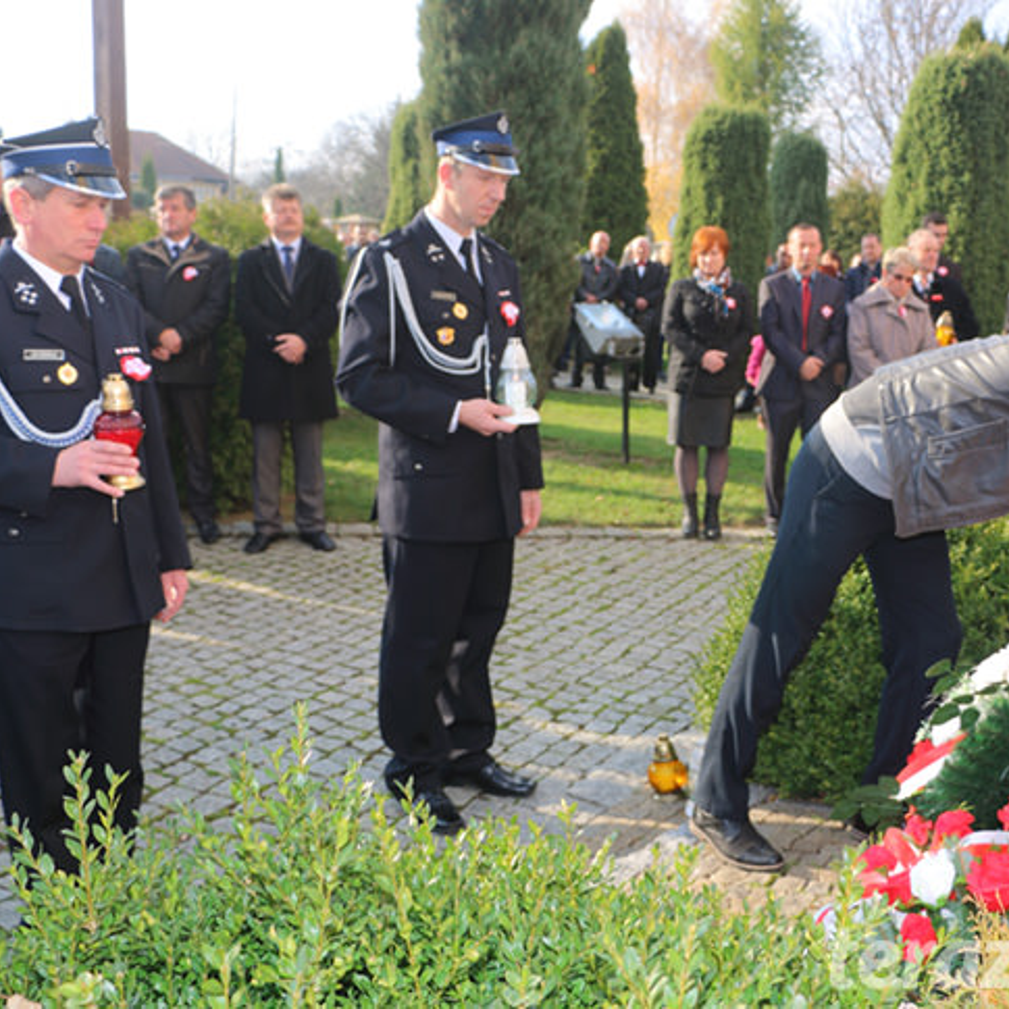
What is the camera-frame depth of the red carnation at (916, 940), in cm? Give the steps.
Edge pixels: (917, 913), (917, 962)
Physical size parallel to the image plane ≈ 9.8 cm
Size in the image = 962 - 913 = 49 px
Focal length ≈ 1220 px
Distance from the camera = focal length × physical size / size in the image = 1220 × 9.8 / 49 = 244.0 cm
